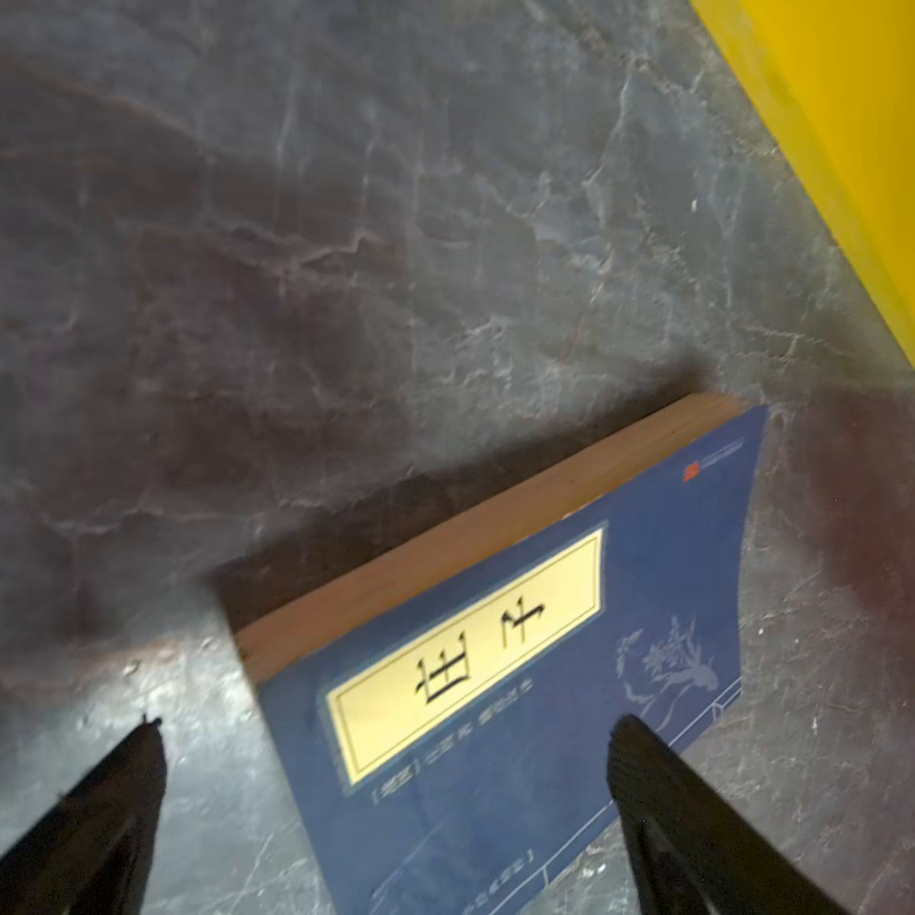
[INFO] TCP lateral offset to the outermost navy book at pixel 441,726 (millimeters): right by 16
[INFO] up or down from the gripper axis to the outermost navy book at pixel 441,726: down
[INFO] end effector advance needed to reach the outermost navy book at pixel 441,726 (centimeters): 3.5
